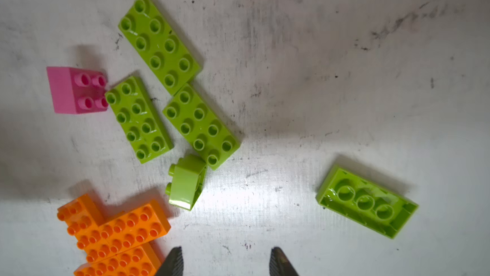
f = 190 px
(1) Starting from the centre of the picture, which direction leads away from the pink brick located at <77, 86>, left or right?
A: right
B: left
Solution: A: right
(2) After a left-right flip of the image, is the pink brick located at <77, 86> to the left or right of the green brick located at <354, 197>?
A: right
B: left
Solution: A: right
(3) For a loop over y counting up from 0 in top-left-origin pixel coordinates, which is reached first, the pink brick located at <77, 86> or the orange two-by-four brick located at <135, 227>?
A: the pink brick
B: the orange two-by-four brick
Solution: A: the pink brick
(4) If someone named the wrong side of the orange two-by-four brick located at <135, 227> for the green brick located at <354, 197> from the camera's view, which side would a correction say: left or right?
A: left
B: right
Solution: B: right
